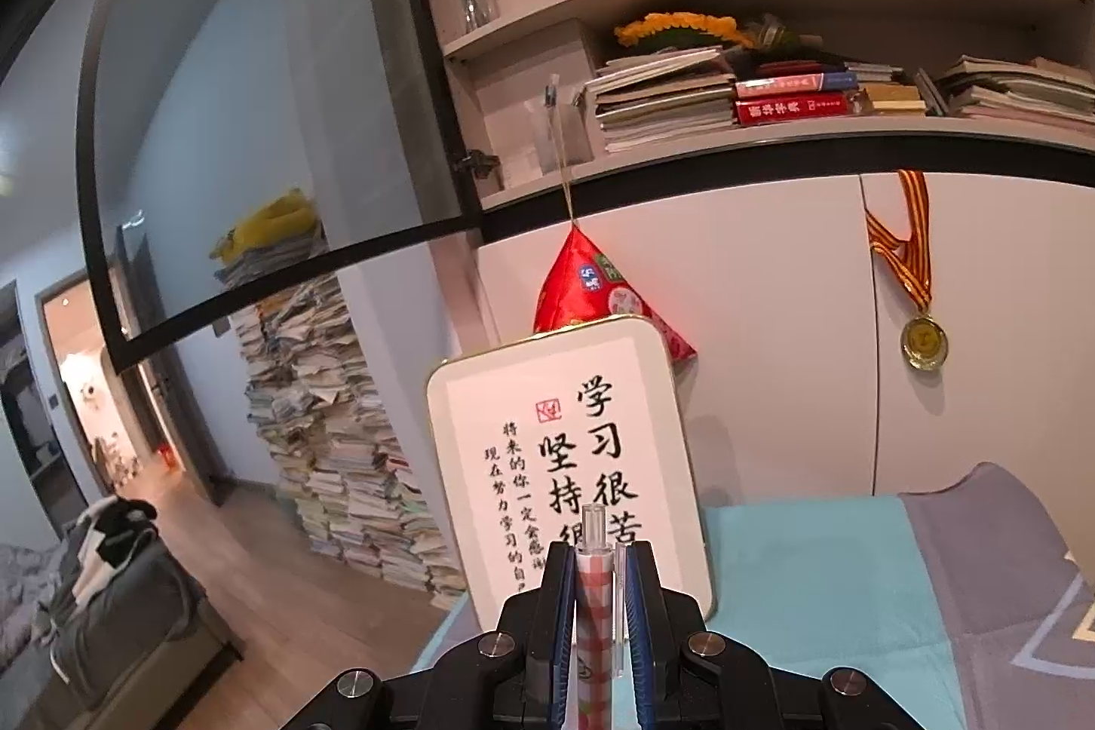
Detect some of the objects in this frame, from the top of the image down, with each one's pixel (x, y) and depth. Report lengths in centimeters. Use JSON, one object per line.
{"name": "red book", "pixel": [843, 80], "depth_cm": 35.3}
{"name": "stack of books", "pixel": [823, 91], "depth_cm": 37.5}
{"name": "stack of books", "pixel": [637, 101], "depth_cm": 49.3}
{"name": "red book", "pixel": [772, 109], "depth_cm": 40.8}
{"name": "red triangular pouch", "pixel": [581, 285], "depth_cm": 49.8}
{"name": "gold medal", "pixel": [924, 341], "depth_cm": 43.5}
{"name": "stack of books", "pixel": [315, 401], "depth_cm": 103.1}
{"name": "white rectangular sign", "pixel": [529, 433], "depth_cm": 34.6}

